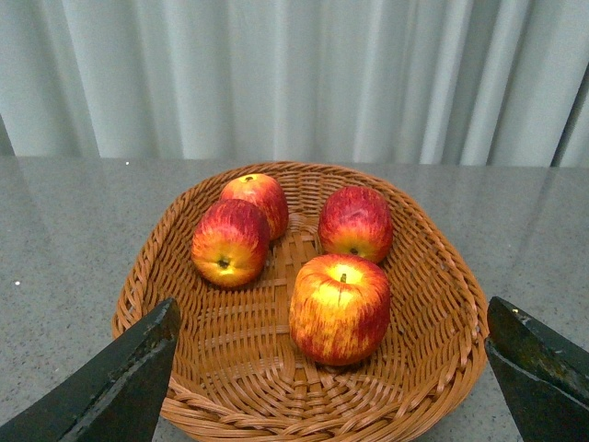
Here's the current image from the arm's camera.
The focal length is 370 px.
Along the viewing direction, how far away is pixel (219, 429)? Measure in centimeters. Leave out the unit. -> 16.0
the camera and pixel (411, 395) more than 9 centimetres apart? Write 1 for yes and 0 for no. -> 1
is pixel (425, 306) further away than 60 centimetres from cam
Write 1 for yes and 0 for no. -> 0
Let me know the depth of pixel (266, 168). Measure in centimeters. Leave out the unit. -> 43.4
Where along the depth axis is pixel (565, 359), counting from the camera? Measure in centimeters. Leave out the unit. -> 7.3
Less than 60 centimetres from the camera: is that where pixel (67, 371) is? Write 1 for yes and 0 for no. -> 1
